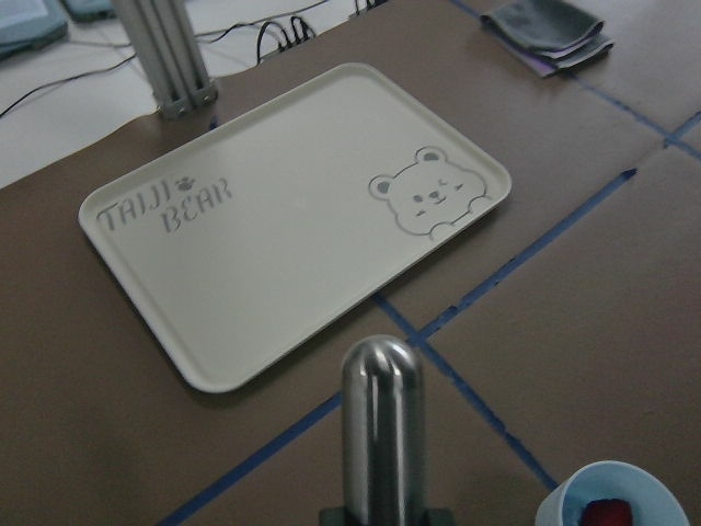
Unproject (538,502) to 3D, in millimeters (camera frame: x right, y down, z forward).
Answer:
(141, 178, 383)

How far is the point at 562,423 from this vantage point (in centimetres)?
41.2

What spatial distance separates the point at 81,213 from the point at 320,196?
24.1 cm

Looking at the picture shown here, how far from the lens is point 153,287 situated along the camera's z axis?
47.2 cm

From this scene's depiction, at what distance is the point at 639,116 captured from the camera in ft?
1.926

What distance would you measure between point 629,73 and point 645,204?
20.6 cm

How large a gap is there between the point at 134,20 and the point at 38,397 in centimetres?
35.5

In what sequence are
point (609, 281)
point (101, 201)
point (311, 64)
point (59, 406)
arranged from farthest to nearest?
point (311, 64) → point (101, 201) → point (609, 281) → point (59, 406)

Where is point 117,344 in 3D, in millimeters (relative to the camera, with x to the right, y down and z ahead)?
(-204, 69, 445)

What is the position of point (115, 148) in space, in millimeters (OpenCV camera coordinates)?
(-260, -130, 563)

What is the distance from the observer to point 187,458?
39.8 centimetres

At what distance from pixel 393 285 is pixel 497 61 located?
1.144 feet

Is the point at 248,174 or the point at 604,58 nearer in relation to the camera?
the point at 248,174

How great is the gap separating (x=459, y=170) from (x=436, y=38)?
0.741 ft

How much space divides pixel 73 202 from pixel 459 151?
0.410 m

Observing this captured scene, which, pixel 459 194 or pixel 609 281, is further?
pixel 459 194

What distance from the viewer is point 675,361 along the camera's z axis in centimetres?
43.8

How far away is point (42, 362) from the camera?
1.436 feet

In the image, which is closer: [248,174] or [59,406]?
[59,406]

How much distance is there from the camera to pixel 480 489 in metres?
0.387

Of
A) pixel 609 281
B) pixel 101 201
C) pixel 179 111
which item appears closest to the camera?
pixel 609 281

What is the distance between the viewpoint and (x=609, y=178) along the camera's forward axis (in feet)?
1.773

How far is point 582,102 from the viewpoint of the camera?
599mm
